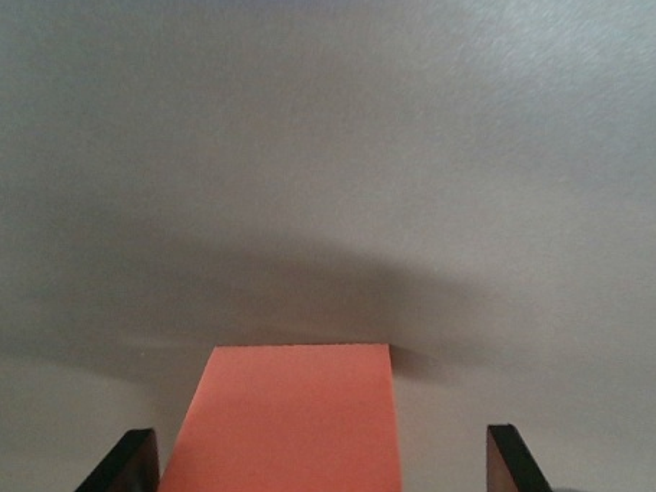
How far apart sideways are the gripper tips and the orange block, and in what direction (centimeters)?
Left: 0.9 cm.

